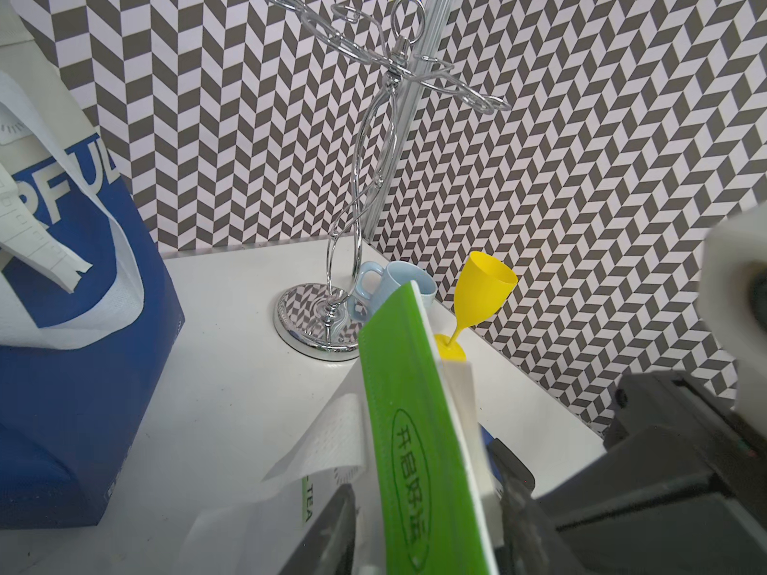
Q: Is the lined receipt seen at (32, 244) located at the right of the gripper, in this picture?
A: nope
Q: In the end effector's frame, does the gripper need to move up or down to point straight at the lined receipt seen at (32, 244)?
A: Move up.
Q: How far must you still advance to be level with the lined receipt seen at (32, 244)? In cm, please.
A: Something like 11.3 centimeters.
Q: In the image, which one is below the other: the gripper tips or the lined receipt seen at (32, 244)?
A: In the image, the gripper tips are below the lined receipt seen at (32, 244).
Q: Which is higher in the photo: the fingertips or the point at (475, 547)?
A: The fingertips are higher in the photo.
